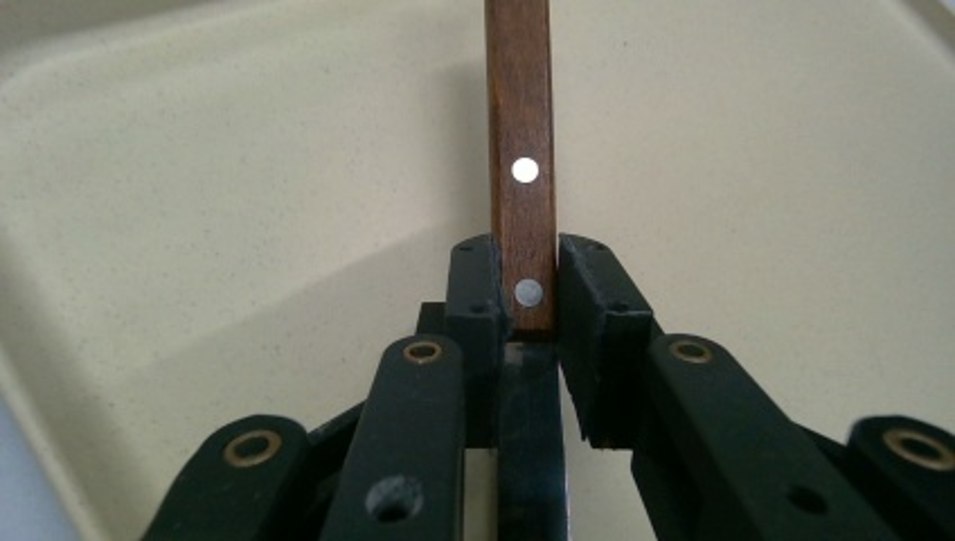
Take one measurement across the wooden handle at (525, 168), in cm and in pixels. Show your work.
Physical size: about 1.2 cm
Edge pixels: (492, 170), (553, 168)
Size in pixels = sqrt((553 - 492)^2 + (170 - 168)^2) = 61 px
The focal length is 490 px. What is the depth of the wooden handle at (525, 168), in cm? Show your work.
Distance from the camera = focal length * physical size / size in pixels = 490 * 1.2 / 61 = 9.6 cm
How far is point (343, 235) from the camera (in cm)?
11.8
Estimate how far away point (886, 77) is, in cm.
22.3
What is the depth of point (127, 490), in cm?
9.0
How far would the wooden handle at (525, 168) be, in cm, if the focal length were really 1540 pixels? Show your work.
Distance from the camera = focal length * physical size / size in pixels = 1540 * 1.2 / 61 = 30.3 cm
